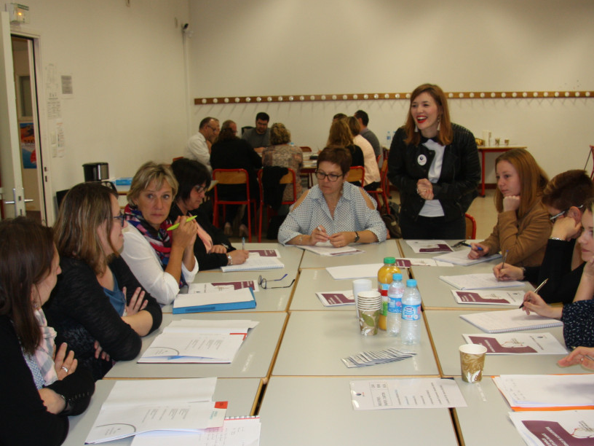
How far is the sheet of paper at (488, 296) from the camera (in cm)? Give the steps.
Endpoints: (453, 295), (523, 297)
Actual size ≈ 32.1 cm
Apparent size = √((523 - 453)² + (297 - 295)²) = 70 px
Focal length ≈ 610 px
Depth = focal length × actual size / apparent size = 610 × 32.1 / 70 = 279.7 cm
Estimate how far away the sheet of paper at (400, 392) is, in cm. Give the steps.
Endpoints: (351, 396), (461, 393)
Actual size ≈ 32.9 cm
Apparent size = √((461 - 351)² + (396 - 393)²) = 110 px
Depth = focal length × actual size / apparent size = 610 × 32.9 / 110 = 182.4 cm
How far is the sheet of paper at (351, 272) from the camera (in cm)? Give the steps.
Endpoints: (326, 269), (384, 265)
Actual size ≈ 30.8 cm
Apparent size = √((384 - 326)² + (269 - 265)²) = 58 px
Depth = focal length × actual size / apparent size = 610 × 30.8 / 58 = 323.9 cm
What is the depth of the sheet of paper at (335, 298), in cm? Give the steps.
Endpoints: (319, 299), (354, 297)
Actual size ≈ 16.1 cm
Apparent size = √((354 - 319)² + (299 - 297)²) = 35 px
Depth = focal length × actual size / apparent size = 610 × 16.1 / 35 = 280.6 cm
